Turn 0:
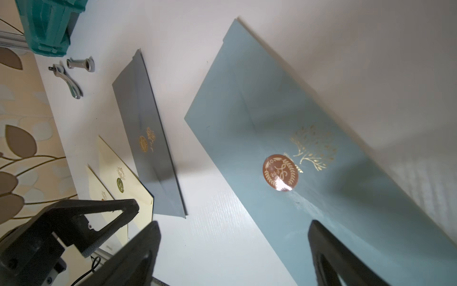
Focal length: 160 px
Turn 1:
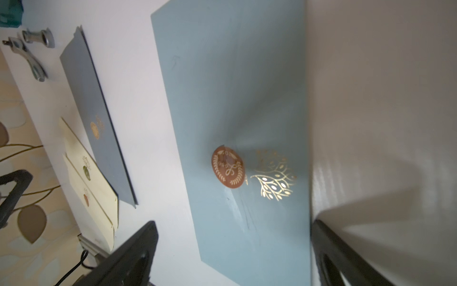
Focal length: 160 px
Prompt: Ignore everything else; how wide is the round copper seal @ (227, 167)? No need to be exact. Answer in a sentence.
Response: The round copper seal @ (227, 167) has a width of 31 millimeters.

